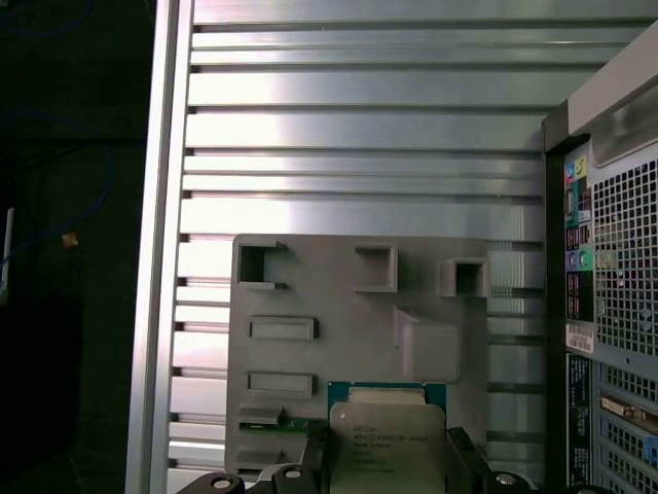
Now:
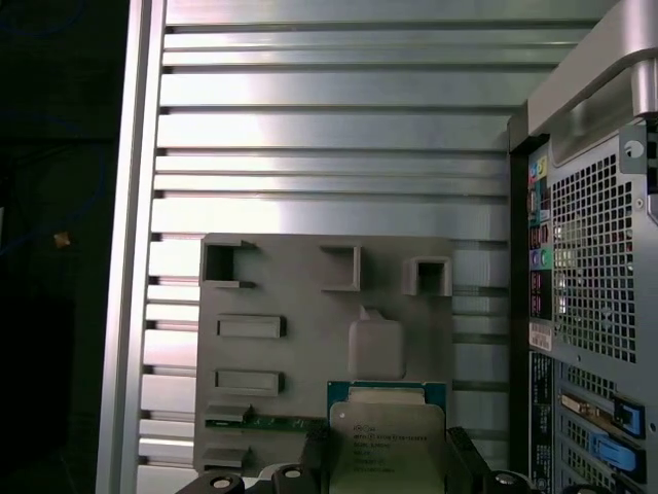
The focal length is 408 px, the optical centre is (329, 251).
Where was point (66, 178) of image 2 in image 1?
[74, 178]
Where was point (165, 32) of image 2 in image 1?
[192, 31]
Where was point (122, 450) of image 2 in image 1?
[152, 453]
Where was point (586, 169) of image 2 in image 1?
[635, 169]
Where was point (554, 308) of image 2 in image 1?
[596, 309]
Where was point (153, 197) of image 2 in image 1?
[182, 197]
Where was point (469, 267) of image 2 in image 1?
[502, 268]
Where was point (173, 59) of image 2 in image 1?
[201, 58]
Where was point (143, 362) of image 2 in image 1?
[172, 364]
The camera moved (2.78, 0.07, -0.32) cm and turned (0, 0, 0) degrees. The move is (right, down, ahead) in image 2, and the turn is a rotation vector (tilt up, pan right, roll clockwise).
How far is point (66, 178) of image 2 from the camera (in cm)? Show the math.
Same point in image 1: (74, 178)
Lens distortion: small
Corrected for the turn = (74, 178) rotated by (0, 0, 0) degrees = (74, 178)
Parallax in x = 74 − 66 = 8 px, too small to triangulate
Estimated depth ≈ 126.0 cm
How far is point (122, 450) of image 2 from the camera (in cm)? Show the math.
Same point in image 1: (152, 453)
Lens distortion: small
Corrected for the turn = (152, 453) rotated by (0, 0, 0) degrees = (152, 453)
Parallax in x = 152 − 122 = 30 px
Pixels from centre = 152 − 329 = -177 px
Depth = (focal length × move right − pixels from centre × move ahead) / parallax = (408 × 2.78 − (-177) × (-0.32)) / 30 = (1134.24 − 56.64) / 30 = 1077.6 / 30 = 35.9 cm
